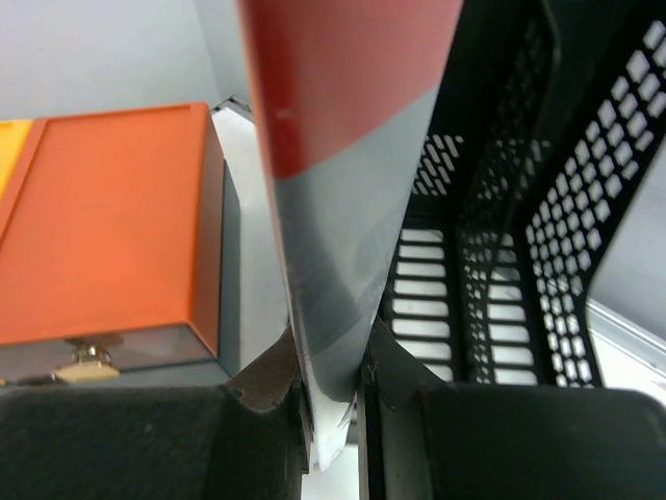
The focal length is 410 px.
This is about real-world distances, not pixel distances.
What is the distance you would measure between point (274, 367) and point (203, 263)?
0.793ft

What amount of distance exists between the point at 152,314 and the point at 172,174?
4.92 inches

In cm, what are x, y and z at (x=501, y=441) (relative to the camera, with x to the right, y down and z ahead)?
(1.3, 1.5, 3.1)

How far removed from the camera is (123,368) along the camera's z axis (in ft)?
1.009

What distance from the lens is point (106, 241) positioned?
30.1 cm

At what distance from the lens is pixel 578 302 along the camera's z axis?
0.351 metres

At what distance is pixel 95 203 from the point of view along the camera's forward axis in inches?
12.59

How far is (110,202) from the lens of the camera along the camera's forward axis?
32.0 cm

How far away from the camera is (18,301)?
27.4 centimetres

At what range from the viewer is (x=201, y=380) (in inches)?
13.80

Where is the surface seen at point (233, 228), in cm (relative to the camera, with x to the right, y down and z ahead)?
(-11.5, -2.7, 45.3)

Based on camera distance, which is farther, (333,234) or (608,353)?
(608,353)

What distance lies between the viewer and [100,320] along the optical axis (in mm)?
267

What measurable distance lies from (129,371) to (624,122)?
42.2 cm

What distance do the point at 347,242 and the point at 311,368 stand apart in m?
0.037

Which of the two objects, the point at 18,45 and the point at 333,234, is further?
the point at 18,45

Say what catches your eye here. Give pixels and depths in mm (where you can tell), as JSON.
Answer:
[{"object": "black mesh file rack", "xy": [501, 260]}, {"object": "orange box", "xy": [104, 229], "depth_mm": 307}, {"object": "red folder", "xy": [343, 73], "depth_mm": 42}]

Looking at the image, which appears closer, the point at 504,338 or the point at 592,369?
the point at 592,369
